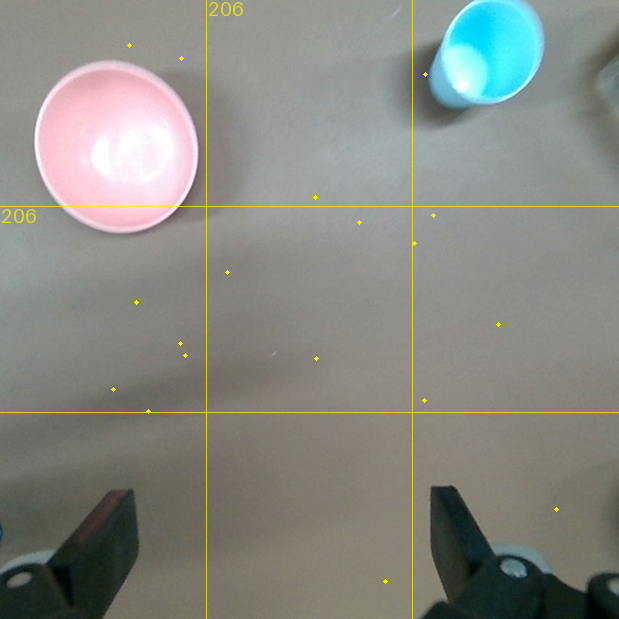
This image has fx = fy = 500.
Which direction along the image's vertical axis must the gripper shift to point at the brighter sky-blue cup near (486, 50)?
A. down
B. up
B.
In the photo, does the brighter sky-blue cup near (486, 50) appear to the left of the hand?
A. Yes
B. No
B.
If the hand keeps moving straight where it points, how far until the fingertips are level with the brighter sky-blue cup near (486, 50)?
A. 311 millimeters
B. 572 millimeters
A.
